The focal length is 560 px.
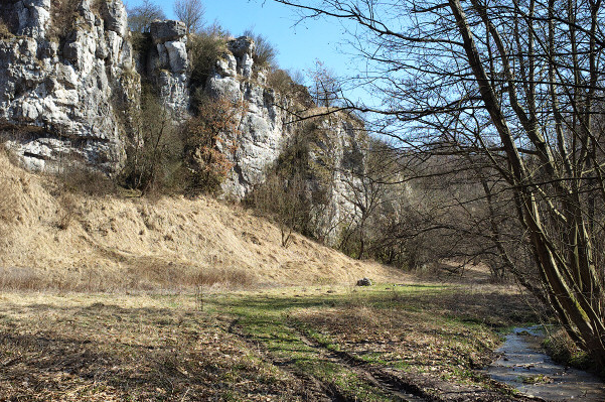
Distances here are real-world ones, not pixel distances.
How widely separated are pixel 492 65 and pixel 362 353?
19.4ft

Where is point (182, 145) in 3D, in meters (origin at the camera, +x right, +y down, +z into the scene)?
(-8.35, -3.82, 38.98)

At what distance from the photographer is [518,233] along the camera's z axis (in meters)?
11.2

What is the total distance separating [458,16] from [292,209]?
116 ft

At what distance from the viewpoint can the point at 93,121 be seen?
34545mm

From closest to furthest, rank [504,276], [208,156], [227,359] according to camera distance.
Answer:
[227,359], [504,276], [208,156]

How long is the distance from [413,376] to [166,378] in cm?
427

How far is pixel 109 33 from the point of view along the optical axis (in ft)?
125

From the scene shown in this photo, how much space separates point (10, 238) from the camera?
26.0 meters

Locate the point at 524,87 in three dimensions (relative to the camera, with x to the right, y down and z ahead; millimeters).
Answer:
(3456, -1759, 8856)

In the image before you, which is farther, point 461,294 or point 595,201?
point 461,294

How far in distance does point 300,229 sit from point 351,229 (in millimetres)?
5009

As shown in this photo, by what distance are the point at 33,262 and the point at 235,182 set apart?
18479mm

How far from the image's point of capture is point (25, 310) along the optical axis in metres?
12.6

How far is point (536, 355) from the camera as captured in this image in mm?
13327

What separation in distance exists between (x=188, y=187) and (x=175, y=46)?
11077 millimetres

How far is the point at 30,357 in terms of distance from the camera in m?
7.91

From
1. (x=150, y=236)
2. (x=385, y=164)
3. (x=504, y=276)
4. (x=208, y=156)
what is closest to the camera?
(x=385, y=164)

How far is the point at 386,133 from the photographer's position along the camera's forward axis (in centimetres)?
694

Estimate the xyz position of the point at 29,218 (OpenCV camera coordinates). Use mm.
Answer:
(-13889, 883, 28172)

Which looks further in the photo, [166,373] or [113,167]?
[113,167]

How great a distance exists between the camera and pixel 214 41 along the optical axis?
146ft

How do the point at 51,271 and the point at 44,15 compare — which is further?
the point at 44,15
